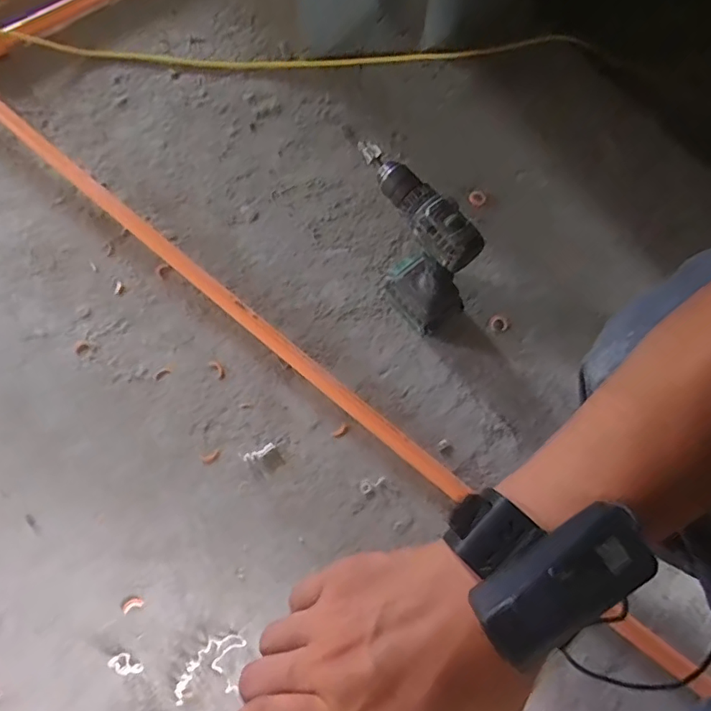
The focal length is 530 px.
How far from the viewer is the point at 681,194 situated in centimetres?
94.2

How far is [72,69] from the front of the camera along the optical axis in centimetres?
91.8

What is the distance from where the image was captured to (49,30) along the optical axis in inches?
35.82

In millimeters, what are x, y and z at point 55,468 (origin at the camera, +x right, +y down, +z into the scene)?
(-401, 151, 706)

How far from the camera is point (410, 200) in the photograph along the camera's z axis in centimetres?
60.2

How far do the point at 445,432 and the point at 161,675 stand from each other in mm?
465

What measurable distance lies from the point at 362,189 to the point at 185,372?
39.6 centimetres

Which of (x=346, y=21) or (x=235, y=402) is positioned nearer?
(x=235, y=402)

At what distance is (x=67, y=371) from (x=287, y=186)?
1.426 ft

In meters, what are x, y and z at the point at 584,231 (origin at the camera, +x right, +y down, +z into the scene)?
(0.365, -0.197, 0.840)

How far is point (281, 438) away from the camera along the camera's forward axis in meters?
0.730

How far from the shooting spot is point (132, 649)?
0.641m

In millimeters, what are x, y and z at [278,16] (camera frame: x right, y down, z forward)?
(-130, -572, 891)

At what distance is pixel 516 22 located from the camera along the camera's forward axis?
110.1 centimetres

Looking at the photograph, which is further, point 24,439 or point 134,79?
point 134,79

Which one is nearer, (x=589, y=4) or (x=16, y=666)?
(x=16, y=666)

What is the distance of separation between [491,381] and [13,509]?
67.0cm

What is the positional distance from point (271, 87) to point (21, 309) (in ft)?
1.757

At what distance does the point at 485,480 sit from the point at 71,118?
0.871 metres

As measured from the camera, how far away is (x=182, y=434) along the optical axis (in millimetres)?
723

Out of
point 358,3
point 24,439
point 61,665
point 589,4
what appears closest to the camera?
point 61,665

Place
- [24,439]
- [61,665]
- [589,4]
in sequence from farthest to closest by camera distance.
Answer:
[589,4] → [24,439] → [61,665]

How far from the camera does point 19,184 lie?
2.742 ft
